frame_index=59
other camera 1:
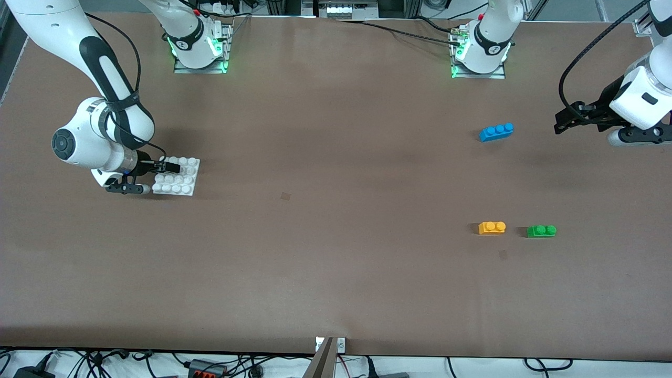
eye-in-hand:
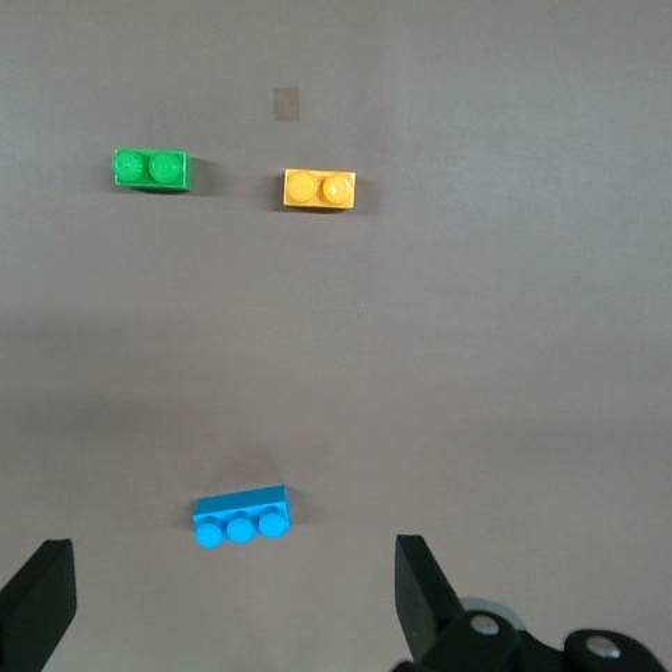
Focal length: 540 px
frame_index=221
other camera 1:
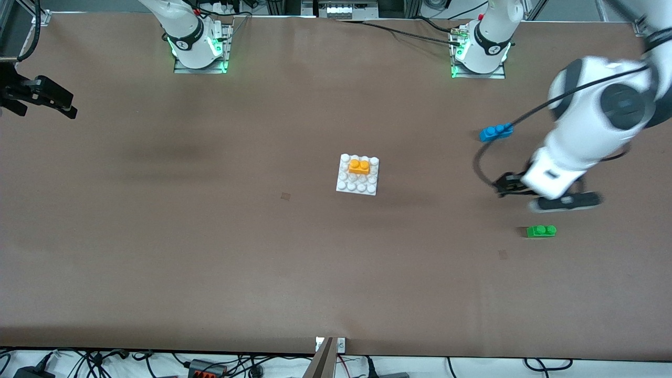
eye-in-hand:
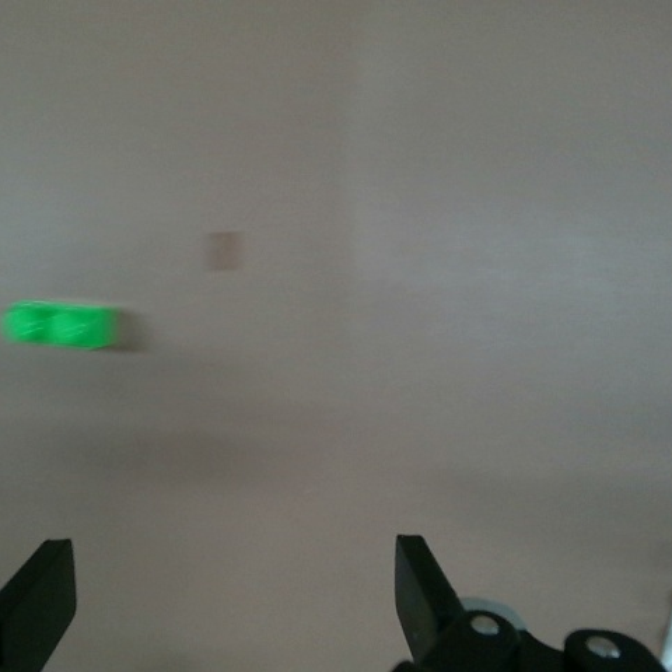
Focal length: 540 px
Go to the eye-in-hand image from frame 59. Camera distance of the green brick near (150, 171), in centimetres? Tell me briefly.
The distance from the camera to the green brick near (150, 171) is 47.2 centimeters.

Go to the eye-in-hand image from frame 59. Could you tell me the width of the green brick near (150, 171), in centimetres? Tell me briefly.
Edge to edge, the green brick near (150, 171) spans 3.3 centimeters.

